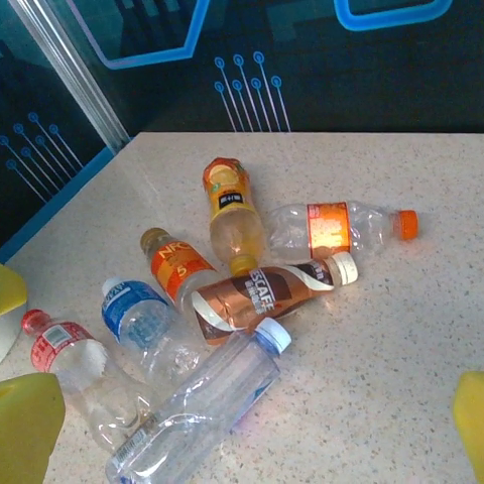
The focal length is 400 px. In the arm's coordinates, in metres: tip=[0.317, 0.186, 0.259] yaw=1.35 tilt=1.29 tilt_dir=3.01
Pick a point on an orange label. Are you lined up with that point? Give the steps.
Orange label: at (328, 224)
Where the gripper would land if lowered vertically: below the image
Gap right in the image ≈ 0.021 m
Gap up in the image ≈ 0.264 m
Image right, in the arm's axes = (cos(yaw), sin(yaw)) = (cos(1.35), sin(1.35)) = (0.219, 0.976)
Image up, in the arm's axes = (-sin(yaw), cos(yaw)) = (-0.976, 0.219)
Move = gap right * image right + gap up * image up = 0.021 * (0.219, 0.976) + 0.264 * (-0.976, 0.219) = (-0.253, 0.078) m
New position = tip + move = (0.317, 0.186) + (-0.253, 0.078) = (0.064, 0.264) m
Distance to move = sqrt((-0.253)^2 + 0.078^2) = 0.265 m
Lined up (within 0.02 m)? 0.265 >= 0.02, so no
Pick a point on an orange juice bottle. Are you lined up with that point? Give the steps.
Orange juice bottle: at (236, 229)
Where the gripper would land if lowered vertically: below the image
Gap right in the image ≈ -0.079 m
Gap up in the image ≈ 0.291 m
Image right, in the arm's axes = (cos(yaw), sin(yaw)) = (cos(1.35), sin(1.35)) = (0.219, 0.976)
Image up, in the arm's axes = (-sin(yaw), cos(yaw)) = (-0.976, 0.219)
Move = gap right * image right + gap up * image up = -0.079 * (0.219, 0.976) + 0.291 * (-0.976, 0.219) = (-0.301, -0.013) m
New position = tip + move = (0.317, 0.186) + (-0.301, -0.013) = (0.016, 0.173) m
Distance to move = sqrt((-0.301)^2 + (-0.013)^2) = 0.301 m
Lined up (within 0.02 m)? 0.301 >= 0.02, so no
